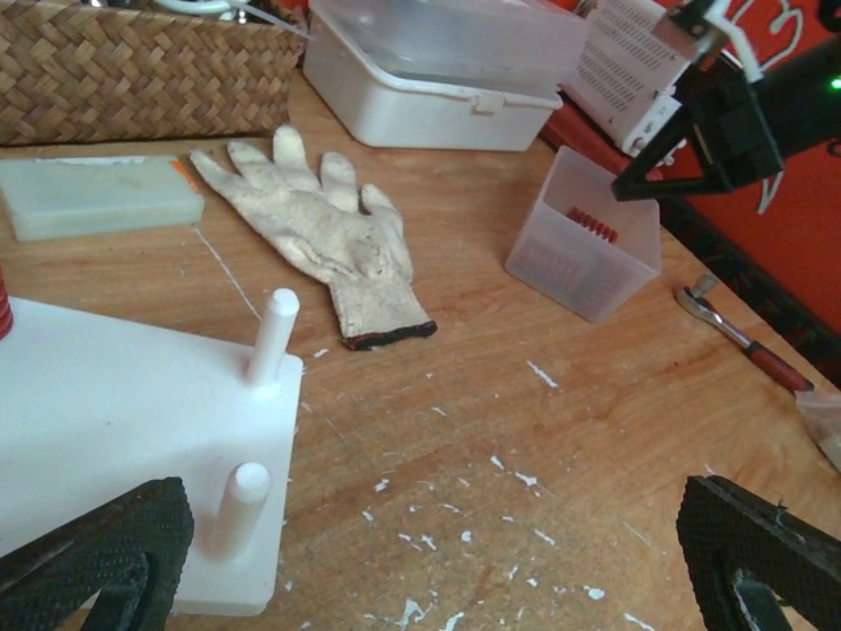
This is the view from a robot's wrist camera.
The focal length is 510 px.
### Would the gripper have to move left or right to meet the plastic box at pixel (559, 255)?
right

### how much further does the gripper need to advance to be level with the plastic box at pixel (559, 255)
12.4 in

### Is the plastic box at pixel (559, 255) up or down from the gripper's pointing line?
down

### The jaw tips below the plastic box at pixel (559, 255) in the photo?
yes

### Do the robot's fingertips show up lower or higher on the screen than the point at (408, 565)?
higher

